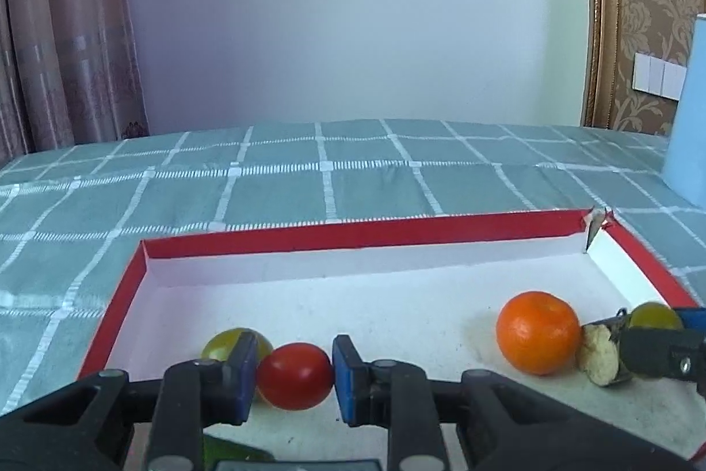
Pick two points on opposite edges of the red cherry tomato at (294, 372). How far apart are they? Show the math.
Real span ≈ 2.3 cm
Endpoints: (294, 342), (294, 410)
Span in pixels = 410 − 342 = 68 px
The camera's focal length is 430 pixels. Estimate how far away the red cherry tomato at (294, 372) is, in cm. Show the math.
Distance = focal length × real span ÷ span in pixels = 430 × 2.3 ÷ 68 = 14.5 cm
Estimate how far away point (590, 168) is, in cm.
41.9
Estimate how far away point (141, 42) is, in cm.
110.9
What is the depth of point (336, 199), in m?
0.369
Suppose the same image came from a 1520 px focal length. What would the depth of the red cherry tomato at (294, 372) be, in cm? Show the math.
Distance = focal length × real span ÷ span in pixels = 1520 × 2.3 ÷ 68 = 51.4 cm
